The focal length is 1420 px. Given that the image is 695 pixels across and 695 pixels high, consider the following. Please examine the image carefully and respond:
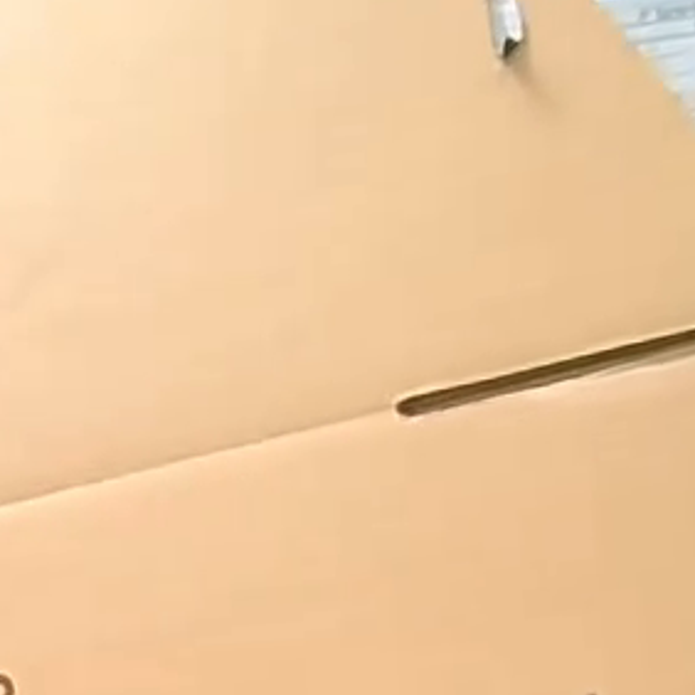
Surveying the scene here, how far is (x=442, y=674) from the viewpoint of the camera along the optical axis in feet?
1.18

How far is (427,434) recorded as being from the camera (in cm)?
41.4

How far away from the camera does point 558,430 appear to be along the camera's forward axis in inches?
16.68

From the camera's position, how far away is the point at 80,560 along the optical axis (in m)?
0.37

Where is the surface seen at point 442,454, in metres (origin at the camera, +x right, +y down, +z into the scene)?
(0.027, 0.031, 0.410)

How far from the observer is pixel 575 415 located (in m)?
0.43

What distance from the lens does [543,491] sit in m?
0.41

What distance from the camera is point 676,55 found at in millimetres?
573

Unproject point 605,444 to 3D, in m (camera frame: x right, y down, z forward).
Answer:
(0.076, 0.029, 0.423)

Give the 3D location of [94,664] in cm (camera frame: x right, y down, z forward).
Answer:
(-6.4, 8.0, 35.1)

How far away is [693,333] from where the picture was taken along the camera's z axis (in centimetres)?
45.6

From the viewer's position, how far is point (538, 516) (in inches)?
15.87
